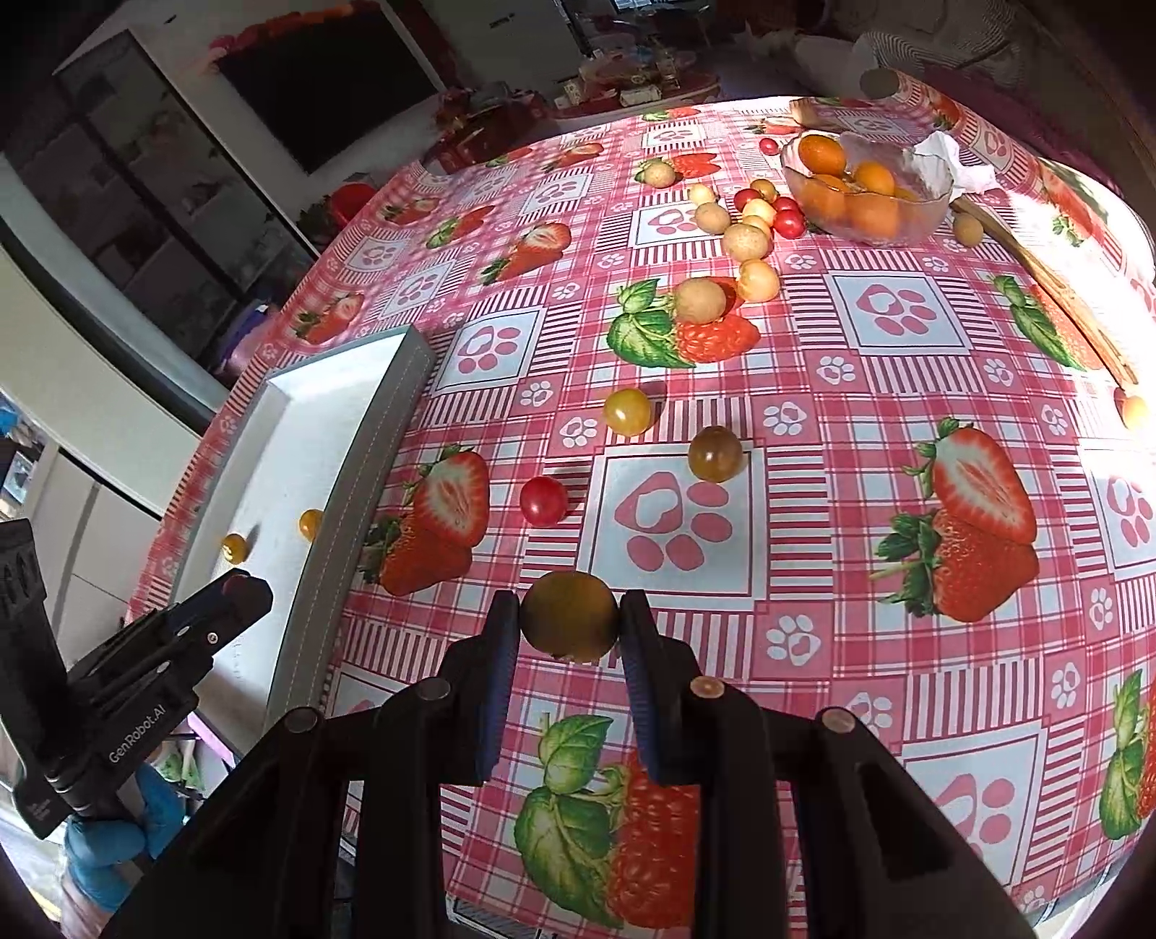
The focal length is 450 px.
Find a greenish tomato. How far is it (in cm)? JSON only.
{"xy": [570, 616], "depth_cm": 10.7}
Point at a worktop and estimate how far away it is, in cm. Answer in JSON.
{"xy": [867, 505], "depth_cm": 14.4}
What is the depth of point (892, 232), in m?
0.175
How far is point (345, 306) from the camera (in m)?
0.438
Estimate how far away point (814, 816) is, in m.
0.047
